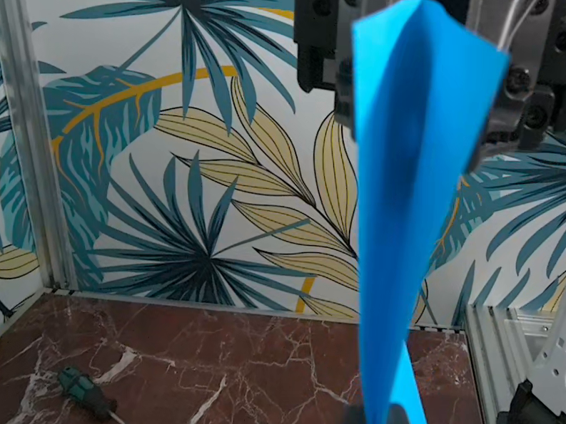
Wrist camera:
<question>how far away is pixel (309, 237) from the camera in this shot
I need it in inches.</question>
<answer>Approximately 33.4 inches.</answer>
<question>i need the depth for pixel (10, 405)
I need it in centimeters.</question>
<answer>Estimated at 72.1 centimeters.</answer>
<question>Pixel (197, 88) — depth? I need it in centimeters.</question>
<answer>About 76.9 centimeters.</answer>
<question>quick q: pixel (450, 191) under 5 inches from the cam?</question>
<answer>Yes.</answer>
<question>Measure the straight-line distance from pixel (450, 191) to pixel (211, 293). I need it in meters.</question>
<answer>Somewhere around 0.885 meters.</answer>
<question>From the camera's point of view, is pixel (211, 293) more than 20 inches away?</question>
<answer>Yes.</answer>
